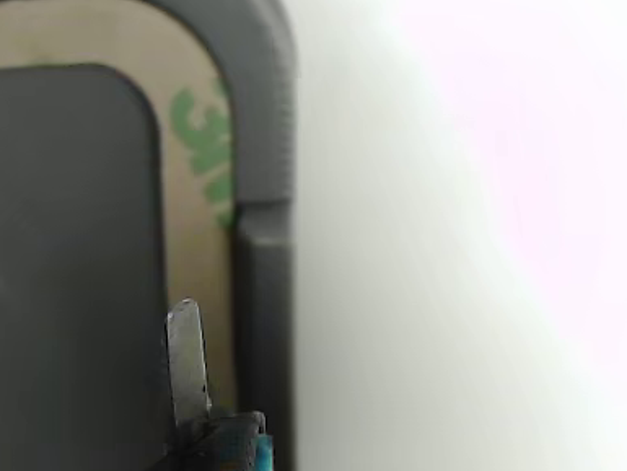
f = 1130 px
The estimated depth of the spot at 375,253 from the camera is 233mm.
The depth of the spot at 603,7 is 217mm.
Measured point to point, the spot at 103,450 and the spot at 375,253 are 75mm apart.
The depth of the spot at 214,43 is 166mm.
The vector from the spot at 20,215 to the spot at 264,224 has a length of 42mm.
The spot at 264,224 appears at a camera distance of 162mm.
